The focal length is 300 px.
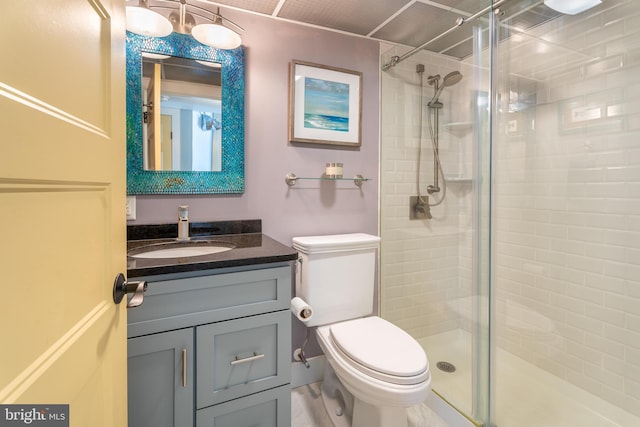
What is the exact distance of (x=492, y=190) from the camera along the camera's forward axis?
4.74ft

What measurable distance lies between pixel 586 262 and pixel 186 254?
198 cm

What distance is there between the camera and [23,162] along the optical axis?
38 cm

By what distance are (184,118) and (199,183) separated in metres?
0.33

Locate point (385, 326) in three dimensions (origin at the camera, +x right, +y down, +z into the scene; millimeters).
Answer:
(323, 557, 1472)

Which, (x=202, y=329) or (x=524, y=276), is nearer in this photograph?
(x=202, y=329)

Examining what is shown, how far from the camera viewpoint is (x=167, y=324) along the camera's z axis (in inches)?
38.4

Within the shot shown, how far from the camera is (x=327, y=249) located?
1.55m

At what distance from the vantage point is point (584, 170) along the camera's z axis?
1.50m

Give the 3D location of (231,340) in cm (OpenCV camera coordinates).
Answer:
(-32, 46, 107)

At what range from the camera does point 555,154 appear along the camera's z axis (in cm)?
161

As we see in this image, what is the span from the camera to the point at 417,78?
192 cm

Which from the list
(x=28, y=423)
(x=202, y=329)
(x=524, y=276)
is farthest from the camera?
(x=524, y=276)

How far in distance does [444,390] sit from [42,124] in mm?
1909

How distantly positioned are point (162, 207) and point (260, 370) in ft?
2.92

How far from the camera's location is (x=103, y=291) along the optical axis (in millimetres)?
627

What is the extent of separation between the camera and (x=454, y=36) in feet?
5.46

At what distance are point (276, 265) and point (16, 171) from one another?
0.83 metres

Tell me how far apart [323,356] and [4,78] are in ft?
6.08

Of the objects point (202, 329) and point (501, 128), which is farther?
point (501, 128)

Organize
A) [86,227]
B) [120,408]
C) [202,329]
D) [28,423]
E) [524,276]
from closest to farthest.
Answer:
[28,423], [86,227], [120,408], [202,329], [524,276]

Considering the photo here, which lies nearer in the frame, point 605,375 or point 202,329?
point 202,329

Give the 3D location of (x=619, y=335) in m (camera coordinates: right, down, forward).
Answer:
(1.42, 0.58, 1.42)
